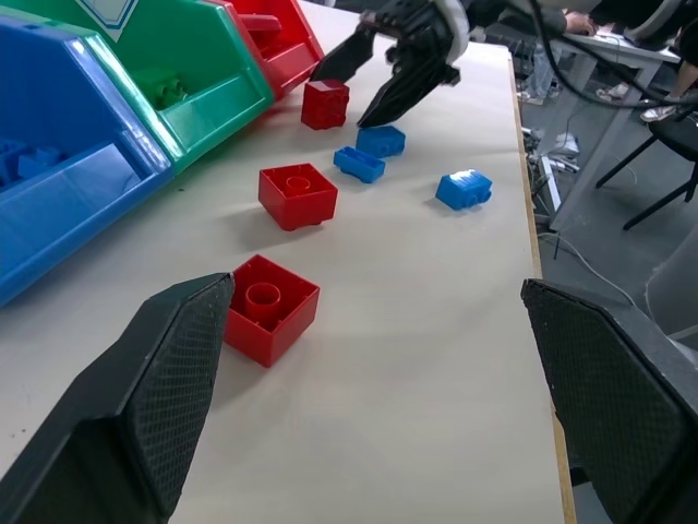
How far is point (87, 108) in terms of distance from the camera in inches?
7.28

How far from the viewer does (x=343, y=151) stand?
0.975 ft

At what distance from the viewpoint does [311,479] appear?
0.137 meters

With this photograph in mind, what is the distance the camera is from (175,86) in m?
0.288

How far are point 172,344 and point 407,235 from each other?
0.642ft

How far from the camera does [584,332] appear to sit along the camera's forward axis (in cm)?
7.9

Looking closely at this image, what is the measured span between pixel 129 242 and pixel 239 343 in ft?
0.292

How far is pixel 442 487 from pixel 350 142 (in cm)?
26.1

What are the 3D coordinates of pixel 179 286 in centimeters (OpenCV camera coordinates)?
(-3.5, 0.5, 8.7)

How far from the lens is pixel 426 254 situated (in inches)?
9.46

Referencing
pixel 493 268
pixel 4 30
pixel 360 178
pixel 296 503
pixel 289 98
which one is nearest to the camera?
pixel 296 503

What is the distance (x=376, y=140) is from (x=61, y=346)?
9.25 inches

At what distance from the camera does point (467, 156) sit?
0.351 m

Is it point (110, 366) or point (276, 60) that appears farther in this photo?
point (276, 60)

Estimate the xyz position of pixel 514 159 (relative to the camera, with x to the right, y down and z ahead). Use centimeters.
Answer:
(13.9, -8.8, 36.2)

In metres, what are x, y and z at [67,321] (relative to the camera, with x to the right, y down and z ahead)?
(-0.111, 0.023, 0.167)

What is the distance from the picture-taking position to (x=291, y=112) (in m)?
0.365

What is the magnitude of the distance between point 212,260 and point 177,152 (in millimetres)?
56

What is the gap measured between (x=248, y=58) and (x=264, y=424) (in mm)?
240

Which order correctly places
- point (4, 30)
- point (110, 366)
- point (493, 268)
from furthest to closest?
point (493, 268) > point (4, 30) > point (110, 366)

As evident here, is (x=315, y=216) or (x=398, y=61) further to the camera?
(x=398, y=61)

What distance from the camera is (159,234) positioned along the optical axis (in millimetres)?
217

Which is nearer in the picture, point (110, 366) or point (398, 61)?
point (110, 366)
